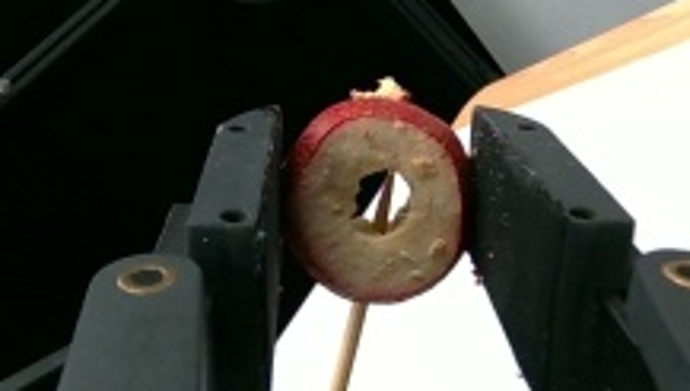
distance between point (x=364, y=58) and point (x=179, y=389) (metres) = 1.5
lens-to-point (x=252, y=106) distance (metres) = 1.4
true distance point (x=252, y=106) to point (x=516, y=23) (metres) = 0.7
